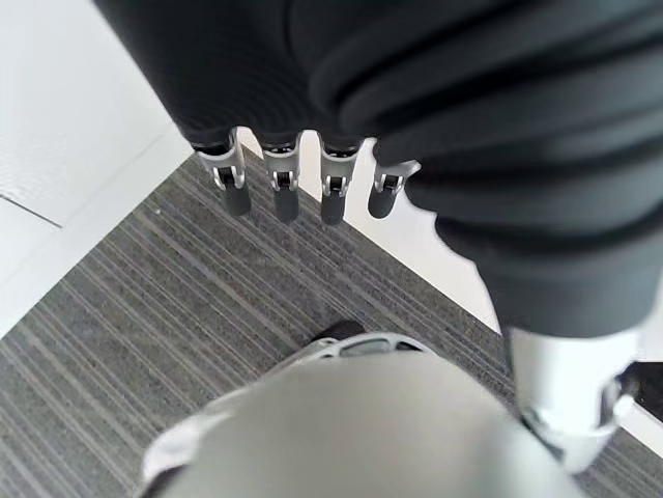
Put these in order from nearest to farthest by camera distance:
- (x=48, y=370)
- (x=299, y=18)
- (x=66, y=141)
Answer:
(x=299, y=18) < (x=66, y=141) < (x=48, y=370)

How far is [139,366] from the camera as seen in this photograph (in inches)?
24.08

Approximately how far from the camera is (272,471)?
10.1 cm

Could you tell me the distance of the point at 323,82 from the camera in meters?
0.057

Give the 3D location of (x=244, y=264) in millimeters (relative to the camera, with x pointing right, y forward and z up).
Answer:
(-190, 654, 9)

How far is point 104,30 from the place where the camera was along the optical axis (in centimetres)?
44.5

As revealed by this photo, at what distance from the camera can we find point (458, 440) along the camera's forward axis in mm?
101

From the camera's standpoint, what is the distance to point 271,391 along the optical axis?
0.132 metres

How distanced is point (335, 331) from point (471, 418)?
507 mm

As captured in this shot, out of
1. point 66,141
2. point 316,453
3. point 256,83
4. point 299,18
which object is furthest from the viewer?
point 66,141

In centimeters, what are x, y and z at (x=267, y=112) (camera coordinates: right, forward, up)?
(-1.7, 7.8, 3.8)

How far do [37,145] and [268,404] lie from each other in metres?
0.588

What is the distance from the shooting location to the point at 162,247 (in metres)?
0.665

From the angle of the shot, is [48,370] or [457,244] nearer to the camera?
[457,244]

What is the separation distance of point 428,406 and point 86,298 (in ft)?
2.459

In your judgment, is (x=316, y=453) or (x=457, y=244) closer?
(x=457, y=244)

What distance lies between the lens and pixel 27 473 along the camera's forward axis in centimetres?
56.7

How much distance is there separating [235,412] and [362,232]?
0.562 m

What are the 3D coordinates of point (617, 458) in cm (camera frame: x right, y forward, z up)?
(48.1, 55.2, -32.6)

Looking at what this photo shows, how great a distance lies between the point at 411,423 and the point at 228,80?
11.0 centimetres

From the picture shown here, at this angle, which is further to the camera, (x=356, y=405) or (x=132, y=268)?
(x=132, y=268)

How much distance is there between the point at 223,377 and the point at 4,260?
1.355 ft

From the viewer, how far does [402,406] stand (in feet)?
0.371
